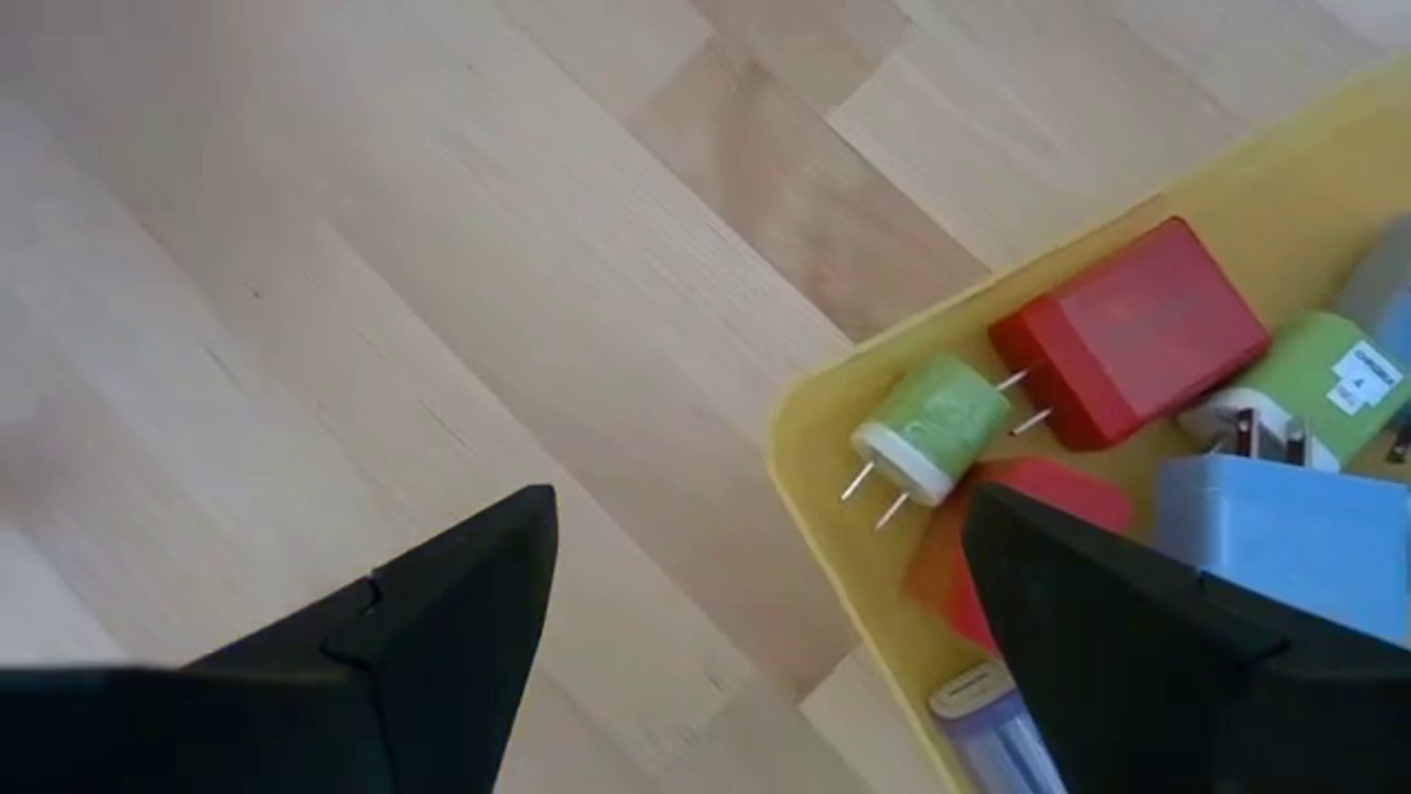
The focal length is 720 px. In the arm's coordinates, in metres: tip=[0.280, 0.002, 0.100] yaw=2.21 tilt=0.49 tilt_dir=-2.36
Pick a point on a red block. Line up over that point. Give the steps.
Red block: pixel (1129, 331)
Going straight down, the gripper lands at: (767, 504)
Gap right in the picture ≈ 0.098 m
Gap up in the picture ≈ 0.048 m
Picture right, in the arm's axes = (cos(yaw), sin(yaw)) = (cos(2.21), sin(2.21)) = (-0.597, 0.803)
Picture up, in the arm's axes = (-sin(yaw), cos(yaw)) = (-0.803, -0.597)
Move = gap right * picture right + gap up * picture up = 0.098 * (-0.597, 0.803) + 0.048 * (-0.803, -0.597) = (-0.097, 0.050) m
Goal = tip + move = (0.280, 0.002) + (-0.097, 0.050) = (0.183, 0.052) m
Length of the move = sqrt((-0.097)^2 + 0.050^2) = 0.109 m
Lined up before moving (within 0.02 m)? 0.109 >= 0.02, so no
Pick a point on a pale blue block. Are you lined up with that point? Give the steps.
Pale blue block: pixel (1277, 530)
Going straight down, the gripper lands at: (767, 504)
Gap right in the picture ≈ 0.116 m
Gap up in the picture ≈ -0.004 m
Picture right, in the arm's axes = (cos(yaw), sin(yaw)) = (cos(2.21), sin(2.21)) = (-0.597, 0.803)
Picture up, in the arm's axes = (-sin(yaw), cos(yaw)) = (-0.803, -0.597)
Move = gap right * picture right + gap up * picture up = 0.116 * (-0.597, 0.803) + (-0.004) * (-0.803, -0.597) = (-0.066, 0.096) m
Goal = tip + move = (0.280, 0.002) + (-0.066, 0.096) = (0.214, 0.098) m
Length of the move = sqrt((-0.066)^2 + 0.096^2) = 0.116 m
Lined up (within 0.02 m)? 0.116 >= 0.02, so no
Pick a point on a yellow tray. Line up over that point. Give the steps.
Yellow tray: pixel (827, 477)
Going straight down, the gripper lands at: (767, 504)
Gap right in the picture ≈ 0.018 m
Gap up in the picture ≈ 0.009 m
Picture right, in the arm's axes = (cos(yaw), sin(yaw)) = (cos(2.21), sin(2.21)) = (-0.597, 0.803)
Picture up, in the arm's axes = (-sin(yaw), cos(yaw)) = (-0.803, -0.597)
Move = gap right * picture right + gap up * picture up = 0.018 * (-0.597, 0.803) + 0.009 * (-0.803, -0.597) = (-0.018, 0.009) m
Goal = tip + move = (0.280, 0.002) + (-0.018, 0.009) = (0.262, 0.011) m
Length of the move = sqrt((-0.018)^2 + 0.009^2) = 0.02012 m
Lined up before moving (within 0.02 m)? 0.02012 >= 0.02, so no
